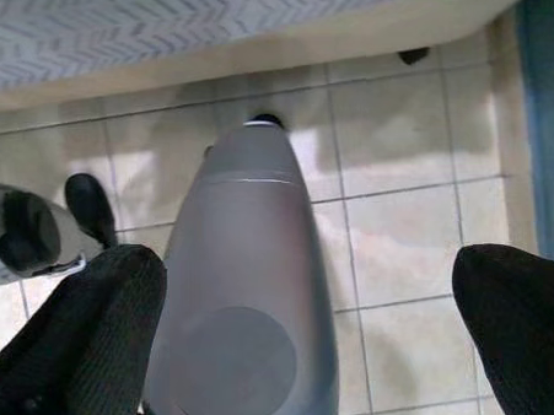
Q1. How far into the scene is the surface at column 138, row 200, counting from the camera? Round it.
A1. 29 in

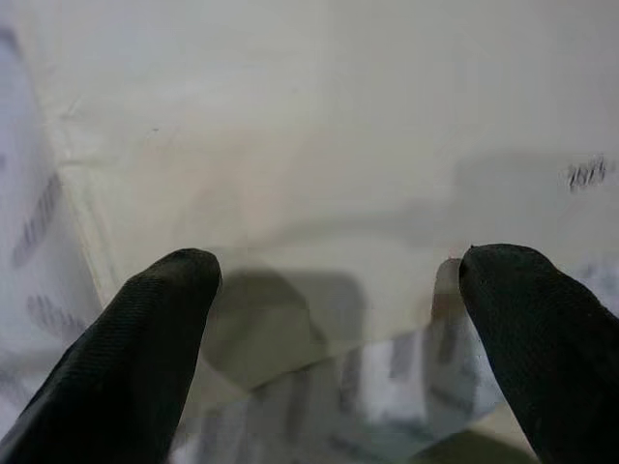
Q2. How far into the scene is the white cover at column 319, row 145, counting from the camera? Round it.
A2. 4 in

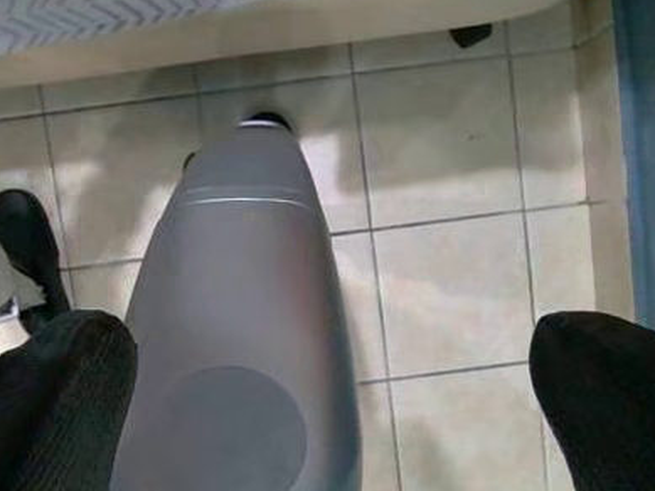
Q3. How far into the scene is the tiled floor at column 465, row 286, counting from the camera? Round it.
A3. 30 in

